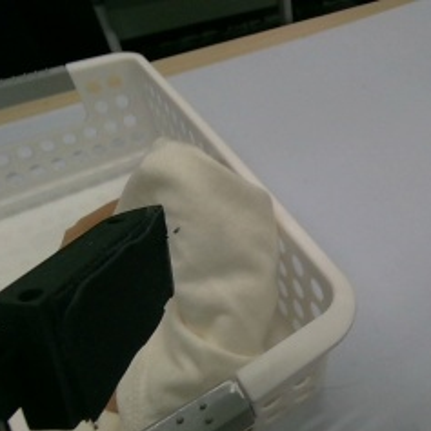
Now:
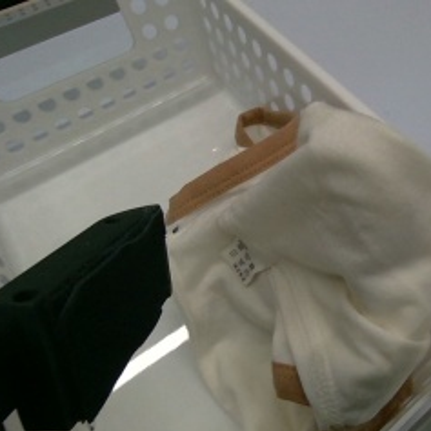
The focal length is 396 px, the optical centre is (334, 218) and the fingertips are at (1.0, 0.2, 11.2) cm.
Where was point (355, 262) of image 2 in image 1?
[174, 268]
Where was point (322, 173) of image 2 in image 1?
[152, 190]
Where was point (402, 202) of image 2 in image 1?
[210, 213]
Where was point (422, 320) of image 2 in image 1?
[237, 331]
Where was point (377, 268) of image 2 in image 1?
[193, 275]
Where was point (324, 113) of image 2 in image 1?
[161, 143]
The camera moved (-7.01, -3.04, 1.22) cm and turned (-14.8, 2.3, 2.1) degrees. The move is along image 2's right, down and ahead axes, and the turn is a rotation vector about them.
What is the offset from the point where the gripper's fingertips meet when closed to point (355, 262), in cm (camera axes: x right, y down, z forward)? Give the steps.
In image 1: (174, 268)
Lens distortion: small
Without the rotation = (174, 268) rotated by (14.8, -2.3, -2.1) degrees = (155, 171)
Shift in x = 155 - 355 = -200 px
Pixels from centre = 155 - 334 = -179 px
Depth = (focal length · move right - pixels from centre · move ahead) / shift = (396 · (-7.01) - (-179) · 1.22) / (-200) = (-2775.96 - (-218.38)) / (-200) = -2557.58 / (-200) = 12.8 cm
Right of the camera = (x - centre x) · depth / focal length = (355 - 334) · 12.8 / 396 = 0.7 cm
Down from the camera = (y - centre y) · depth / focal length = (262 - 218) · 12.8 / 396 = 1.4 cm
From the fingertips = (right, down, depth) - fingertips = (0.7, 1.4, 12.8) - (1.0, 0.2, 11.2) = (-0.3, 1.2, 1.6) cm
If I closed now, would that point be between the fingertips? maybe
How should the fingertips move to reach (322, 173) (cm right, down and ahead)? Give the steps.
In image 1: (152, 190)
Lens distortion: small
Without the rotation = (152, 190) rotated by (14.8, -2.3, -2.1) degrees = (119, 89)
Shift in x = 119 - 322 = -203 px
Pixels from centre = 119 - 334 = -215 px
Depth = (focal length · move right - pixels from centre · move ahead) / shift = (396 · (-7.01) - (-215) · 1.22) / (-203) = (-2775.96 - (-262.3)) / (-203) = -2513.66 / (-203) = 12.4 cm
Right of the camera = (x - centre x) · depth / focal length = (322 - 334) · 12.4 / 396 = -0.4 cm
Down from the camera = (y - centre y) · depth / focal length = (173 - 218) · 12.4 / 396 = -1.4 cm
From the fingertips = (right, down, depth) - fingertips = (-0.4, -1.4, 12.4) - (1.0, 0.2, 11.2) = (-1.4, -1.6, 1.2) cm
If I closed now, would that point be between the fingertips? no
